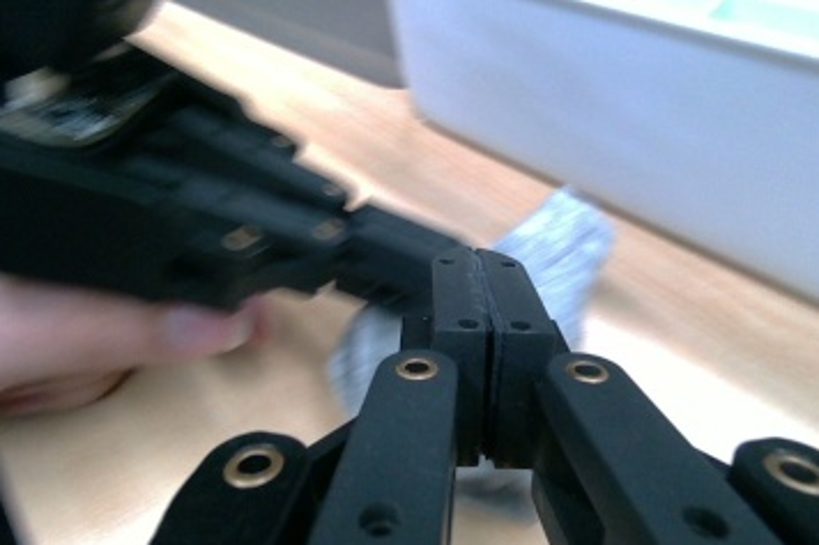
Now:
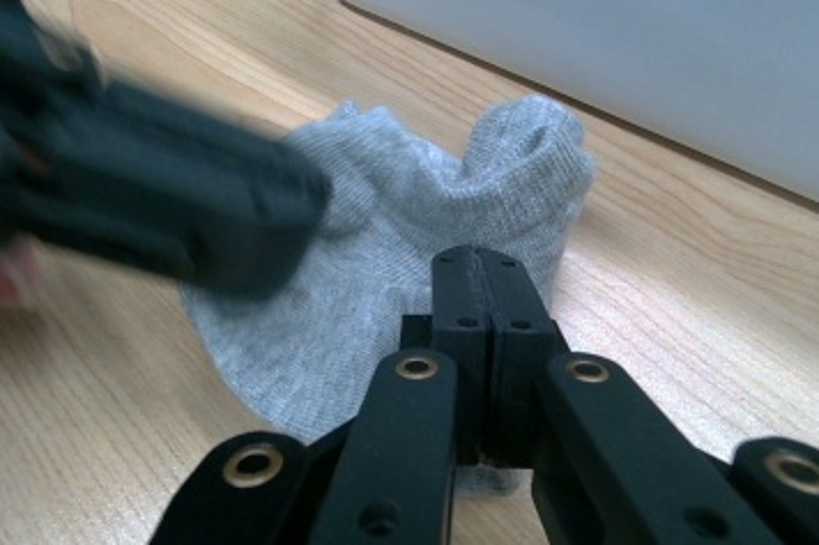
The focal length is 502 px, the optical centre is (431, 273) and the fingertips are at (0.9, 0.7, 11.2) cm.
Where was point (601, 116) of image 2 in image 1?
[641, 225]
